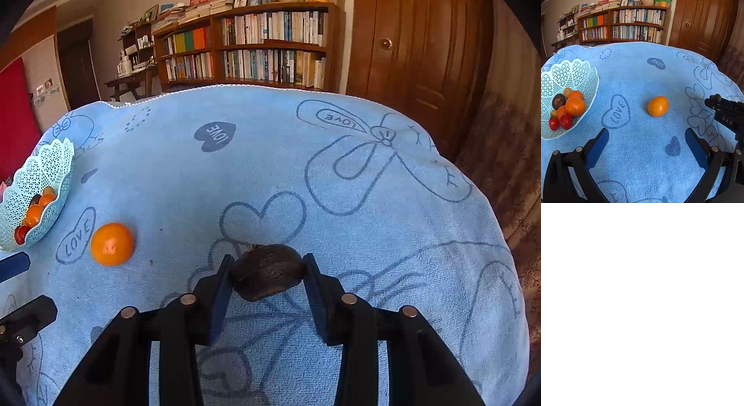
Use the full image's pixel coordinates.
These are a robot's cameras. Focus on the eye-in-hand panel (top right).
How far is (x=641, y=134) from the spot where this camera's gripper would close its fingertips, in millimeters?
42

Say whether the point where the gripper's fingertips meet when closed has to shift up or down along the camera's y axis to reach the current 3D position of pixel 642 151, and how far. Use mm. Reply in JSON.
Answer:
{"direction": "down", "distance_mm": 46}

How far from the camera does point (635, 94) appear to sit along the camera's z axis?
0.22 meters

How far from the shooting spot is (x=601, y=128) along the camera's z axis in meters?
0.16

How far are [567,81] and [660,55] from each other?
35.3 cm

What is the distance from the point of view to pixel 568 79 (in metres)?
0.21

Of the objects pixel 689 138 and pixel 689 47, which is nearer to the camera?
pixel 689 138

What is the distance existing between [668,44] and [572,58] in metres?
1.31

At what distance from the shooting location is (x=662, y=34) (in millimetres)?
983

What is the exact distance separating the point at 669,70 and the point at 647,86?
123 millimetres

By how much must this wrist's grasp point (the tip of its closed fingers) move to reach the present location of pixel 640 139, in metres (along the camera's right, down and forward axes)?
(-0.008, 0.030, 0.028)

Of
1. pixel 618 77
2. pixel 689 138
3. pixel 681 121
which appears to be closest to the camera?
pixel 689 138

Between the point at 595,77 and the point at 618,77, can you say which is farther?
the point at 618,77

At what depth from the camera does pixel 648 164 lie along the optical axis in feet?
0.42

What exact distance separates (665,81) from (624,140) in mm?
190

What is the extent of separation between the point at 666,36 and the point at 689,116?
4.224ft

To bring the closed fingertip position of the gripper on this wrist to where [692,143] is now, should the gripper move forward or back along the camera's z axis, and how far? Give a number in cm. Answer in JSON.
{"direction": "back", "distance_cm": 4.3}

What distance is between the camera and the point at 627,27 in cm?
104.2

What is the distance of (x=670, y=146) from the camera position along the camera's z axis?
0.502ft

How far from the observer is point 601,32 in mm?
1196

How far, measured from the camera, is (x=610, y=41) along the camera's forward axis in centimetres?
124.6

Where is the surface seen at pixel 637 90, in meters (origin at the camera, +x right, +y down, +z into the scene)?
(-0.013, -0.027, 0.230)

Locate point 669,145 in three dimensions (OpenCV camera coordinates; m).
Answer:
(0.048, 0.078, 0.154)

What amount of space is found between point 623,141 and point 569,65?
25.2 centimetres

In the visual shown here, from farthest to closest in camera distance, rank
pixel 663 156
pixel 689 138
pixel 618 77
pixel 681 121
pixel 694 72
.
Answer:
pixel 694 72 → pixel 618 77 → pixel 681 121 → pixel 663 156 → pixel 689 138

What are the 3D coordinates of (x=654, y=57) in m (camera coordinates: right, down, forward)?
(0.045, -0.171, 0.348)
